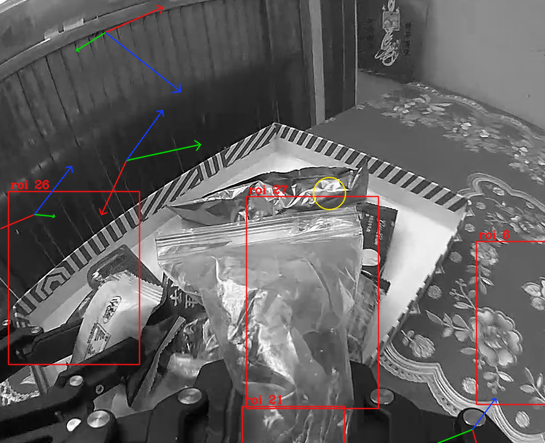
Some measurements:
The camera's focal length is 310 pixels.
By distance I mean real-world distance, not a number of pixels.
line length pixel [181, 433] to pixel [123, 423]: 2.2 centimeters.
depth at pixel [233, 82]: 53.6 centimeters.
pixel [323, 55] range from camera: 61.5 centimeters.
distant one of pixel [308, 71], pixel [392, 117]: Pixel [308, 71].
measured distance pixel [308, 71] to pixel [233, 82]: 20.8 centimeters.
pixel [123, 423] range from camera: 6.5 centimeters.
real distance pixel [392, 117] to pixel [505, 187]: 19.9 centimeters.
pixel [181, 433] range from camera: 5.9 centimeters.
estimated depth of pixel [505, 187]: 28.6 centimeters.
